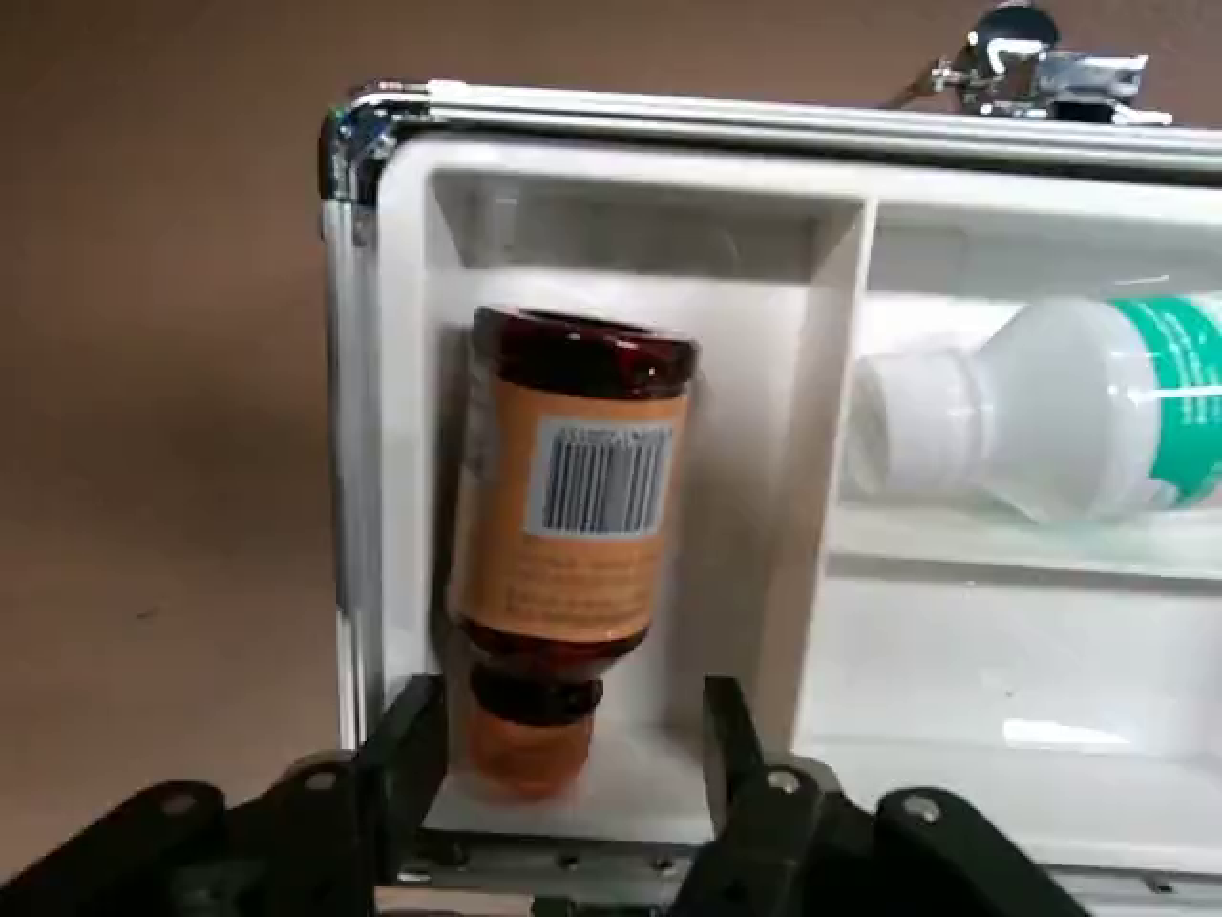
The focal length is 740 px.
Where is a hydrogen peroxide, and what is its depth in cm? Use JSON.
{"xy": [1060, 409], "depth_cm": 13.5}
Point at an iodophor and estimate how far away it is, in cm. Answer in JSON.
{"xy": [569, 518], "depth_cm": 13.3}
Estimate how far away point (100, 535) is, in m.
0.264
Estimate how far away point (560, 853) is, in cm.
16.2
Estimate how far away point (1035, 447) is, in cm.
13.7
